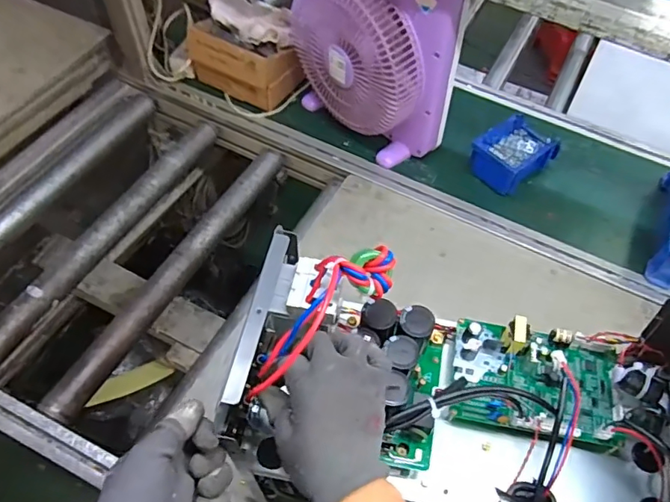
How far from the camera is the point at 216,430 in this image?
1.254ft

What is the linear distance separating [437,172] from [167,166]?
0.506 m

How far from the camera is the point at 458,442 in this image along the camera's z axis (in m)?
0.475

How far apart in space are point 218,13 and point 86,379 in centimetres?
73.1

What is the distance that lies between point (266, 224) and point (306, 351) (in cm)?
144.8

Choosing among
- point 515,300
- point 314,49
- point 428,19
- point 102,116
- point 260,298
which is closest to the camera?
point 260,298

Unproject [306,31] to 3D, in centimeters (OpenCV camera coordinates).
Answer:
(-4.6, -37.7, 95.0)

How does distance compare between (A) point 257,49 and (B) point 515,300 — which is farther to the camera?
(A) point 257,49

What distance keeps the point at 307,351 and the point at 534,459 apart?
10.06 inches

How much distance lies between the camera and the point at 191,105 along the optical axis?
1.102 metres

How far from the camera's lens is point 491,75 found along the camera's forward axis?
1236 mm

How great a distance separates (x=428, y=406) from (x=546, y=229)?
0.640 metres

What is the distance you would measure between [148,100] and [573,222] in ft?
2.885

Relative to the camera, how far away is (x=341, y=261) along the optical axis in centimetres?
41.5

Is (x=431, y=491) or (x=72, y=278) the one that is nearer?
(x=431, y=491)

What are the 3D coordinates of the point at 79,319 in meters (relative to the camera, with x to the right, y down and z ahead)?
(-0.563, 0.157, 1.156)

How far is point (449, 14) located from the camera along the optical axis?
76.6 centimetres

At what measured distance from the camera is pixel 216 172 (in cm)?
137.2

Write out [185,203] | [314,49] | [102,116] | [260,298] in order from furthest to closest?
[185,203] > [102,116] > [314,49] > [260,298]

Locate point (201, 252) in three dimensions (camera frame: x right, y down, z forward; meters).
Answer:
(-0.224, 0.006, 0.885)

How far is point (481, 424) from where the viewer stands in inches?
19.03

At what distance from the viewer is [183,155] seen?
1019 mm

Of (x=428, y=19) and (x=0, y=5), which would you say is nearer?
(x=428, y=19)
